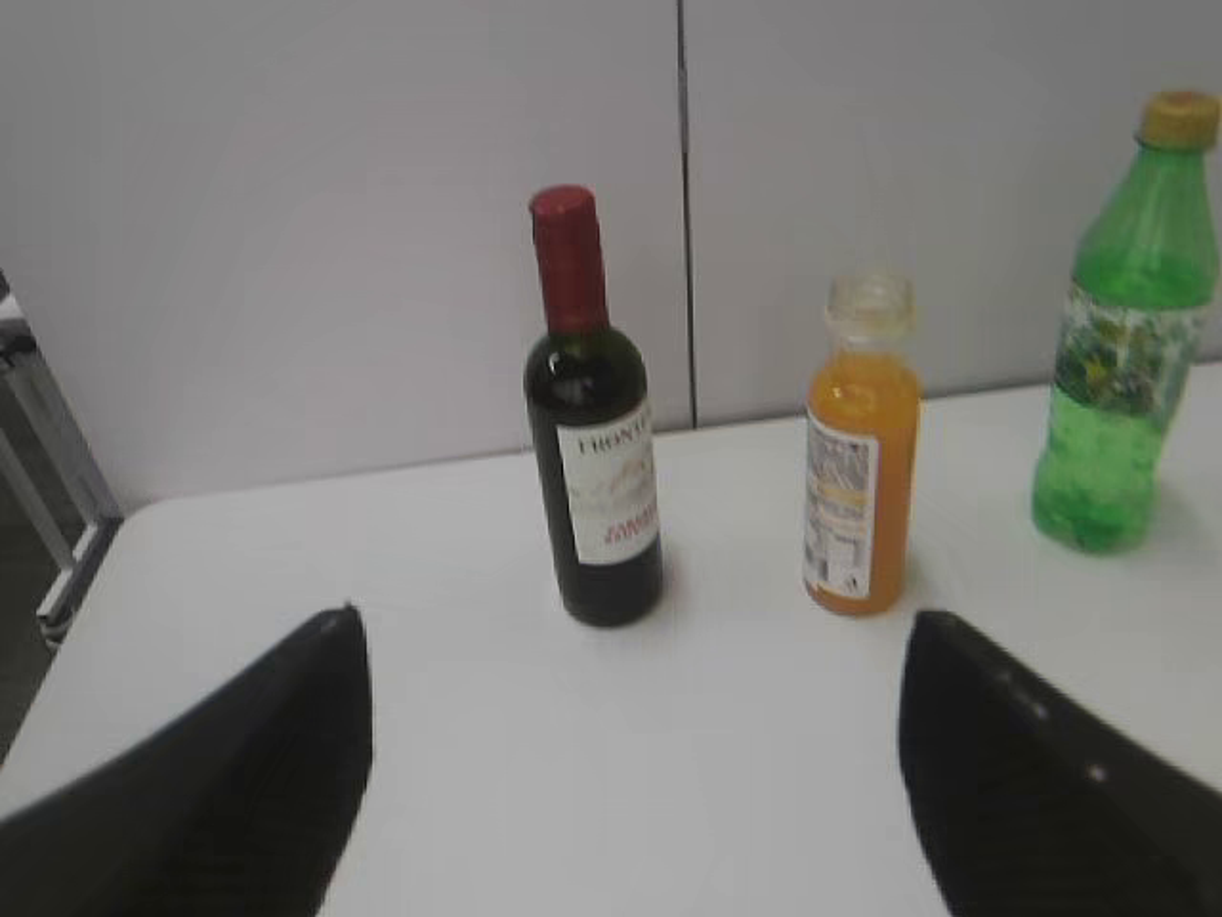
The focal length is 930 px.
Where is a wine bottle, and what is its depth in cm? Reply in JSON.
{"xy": [587, 392], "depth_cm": 42.2}
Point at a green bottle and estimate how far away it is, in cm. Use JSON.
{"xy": [1148, 256], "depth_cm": 42.8}
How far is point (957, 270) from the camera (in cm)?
61.5
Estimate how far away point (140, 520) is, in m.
0.61
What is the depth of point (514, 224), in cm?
56.1
